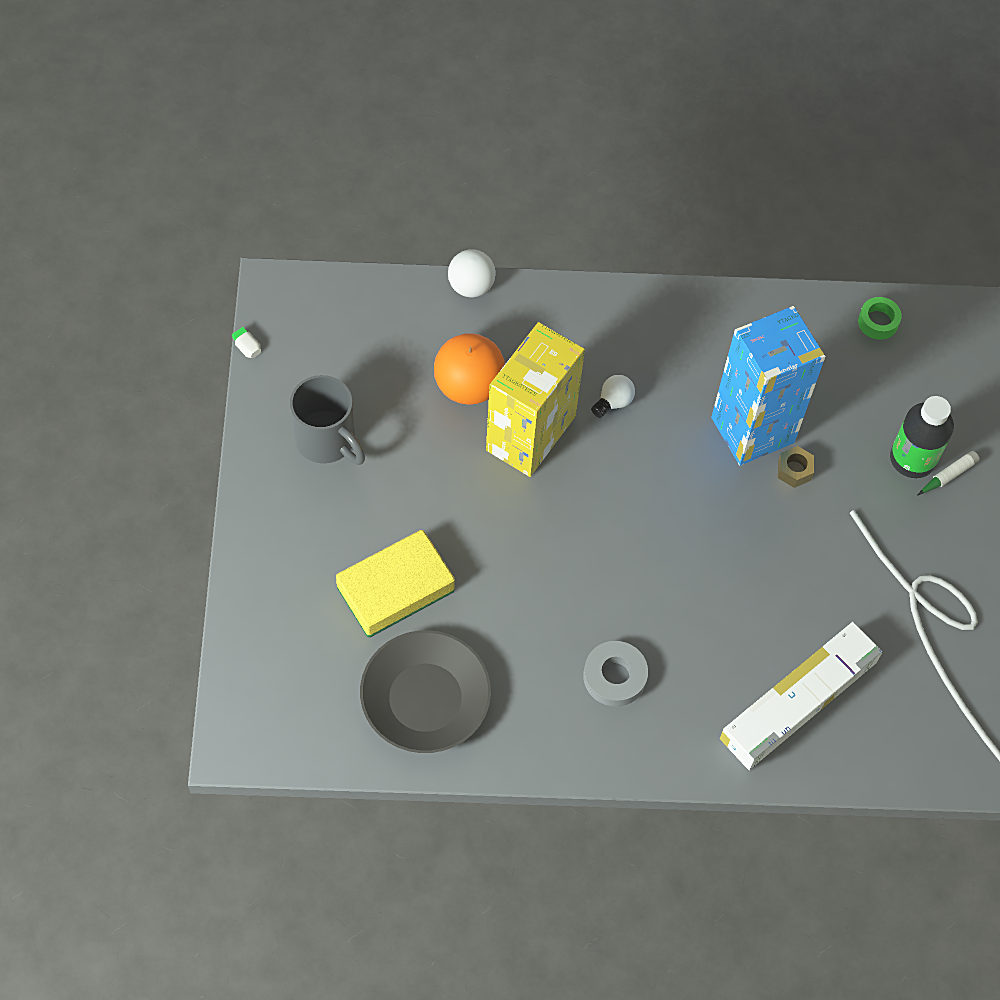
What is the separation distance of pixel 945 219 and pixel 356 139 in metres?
1.093

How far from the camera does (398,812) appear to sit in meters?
3.024

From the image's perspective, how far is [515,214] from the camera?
11.581ft

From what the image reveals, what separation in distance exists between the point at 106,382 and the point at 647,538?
1.447 meters

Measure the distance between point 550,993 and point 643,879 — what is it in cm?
22.7

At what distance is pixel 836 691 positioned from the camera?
6.865 ft

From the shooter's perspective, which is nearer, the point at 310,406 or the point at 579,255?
the point at 310,406

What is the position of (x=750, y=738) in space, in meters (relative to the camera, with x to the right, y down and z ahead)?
(0.266, 0.253, 2.060)

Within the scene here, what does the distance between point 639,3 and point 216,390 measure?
115.8cm

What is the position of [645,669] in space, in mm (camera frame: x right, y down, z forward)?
(158, 184, 2108)

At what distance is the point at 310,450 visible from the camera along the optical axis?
2206 mm

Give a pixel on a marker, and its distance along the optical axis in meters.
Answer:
(951,471), 2.233 meters

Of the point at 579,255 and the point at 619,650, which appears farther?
the point at 579,255

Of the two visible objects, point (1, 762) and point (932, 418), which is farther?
point (1, 762)

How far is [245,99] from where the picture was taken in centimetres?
362.5

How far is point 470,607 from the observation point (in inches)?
84.84

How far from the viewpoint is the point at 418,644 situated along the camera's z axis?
211.6cm

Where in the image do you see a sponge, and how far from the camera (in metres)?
[395,583], 2.128 metres

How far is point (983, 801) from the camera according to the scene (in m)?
2.074
